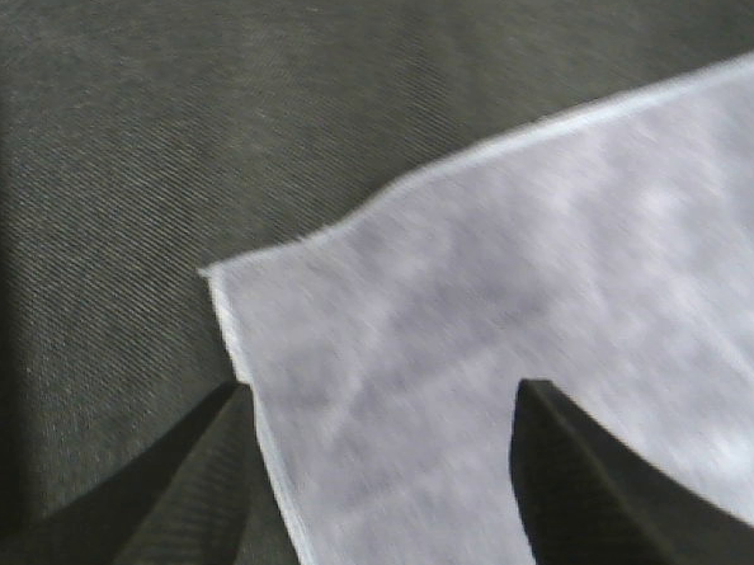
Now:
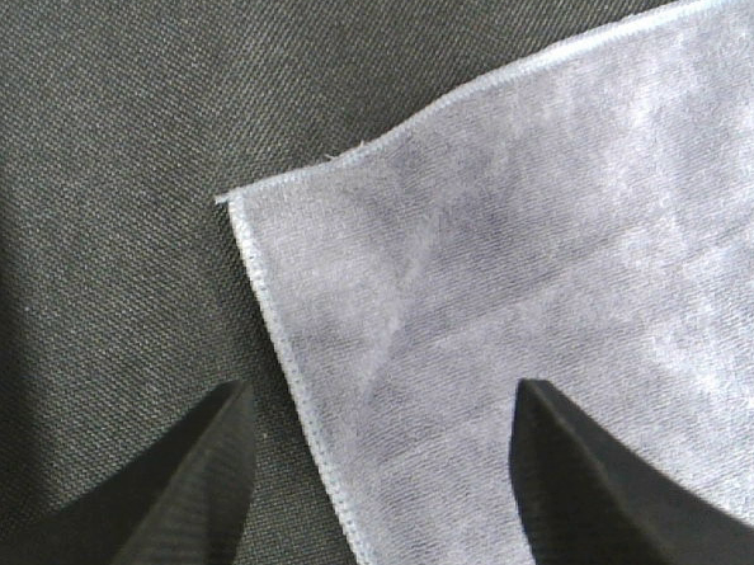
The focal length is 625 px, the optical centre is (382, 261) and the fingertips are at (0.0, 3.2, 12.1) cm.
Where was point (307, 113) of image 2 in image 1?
[282, 199]
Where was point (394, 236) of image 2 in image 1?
[354, 307]
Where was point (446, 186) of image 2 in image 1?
[401, 263]
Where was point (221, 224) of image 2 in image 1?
[205, 295]
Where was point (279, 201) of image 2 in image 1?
[255, 275]
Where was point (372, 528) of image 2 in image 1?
out of view
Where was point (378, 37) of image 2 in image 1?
[343, 136]
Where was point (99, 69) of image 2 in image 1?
[104, 162]
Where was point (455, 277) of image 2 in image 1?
[409, 342]
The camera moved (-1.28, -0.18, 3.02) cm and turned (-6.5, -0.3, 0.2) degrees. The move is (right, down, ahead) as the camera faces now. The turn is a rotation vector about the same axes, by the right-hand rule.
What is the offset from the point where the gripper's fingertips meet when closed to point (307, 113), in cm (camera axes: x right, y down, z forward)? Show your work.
In image 1: (282, 199)
Lens distortion: small
Without the rotation = (282, 199) rotated by (6.5, 0.3, -0.2) degrees = (283, 127)
Shift in x = 283 - 307 = -24 px
Pixels from centre = 283 - 382 = -99 px
Depth = (focal length * move right - pixels from centre * move ahead) / shift = (625 * (-1.28) - (-99) * 3.02) / (-24) = (-800 - (-298.98)) / (-24) = -501.02 / (-24) = 20.9 cm
Right of the camera = (x - centre x) * depth / focal length = (307 - 382) * 20.9 / 625 = -2.5 cm
Down from the camera = (y - centre y) * depth / focal length = (113 - 261) * 20.9 / 625 = -4.9 cm
Offset = (right, down, depth) - fingertips = (-2.5, -4.9, 20.9) - (0.0, 3.2, 12.1) = (-2.5, -8.1, 8.8) cm
Between the fingers? no
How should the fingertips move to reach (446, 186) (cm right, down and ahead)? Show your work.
In image 1: (401, 263)
Lens distortion: small
Without the rotation = (401, 263) rotated by (6.5, 0.3, -0.2) degrees = (404, 192)
Shift in x = 404 - 446 = -42 px
Pixels from centre = 404 - 382 = 22 px
Depth = (focal length * move right - pixels from centre * move ahead) / shift = (625 * (-1.28) - 22 * 3.02) / (-42) = (-800 - 66.44) / (-42) = -866.44 / (-42) = 20.6 cm
Right of the camera = (x - centre x) * depth / focal length = (446 - 382) * 20.6 / 625 = 2.1 cm
Down from the camera = (y - centre y) * depth / focal length = (186 - 261) * 20.6 / 625 = -2.5 cm
Offset = (right, down, depth) - fingertips = (2.1, -2.5, 20.6) - (0.0, 3.2, 12.1) = (2.1, -5.7, 8.5) cm
Between the fingers? no
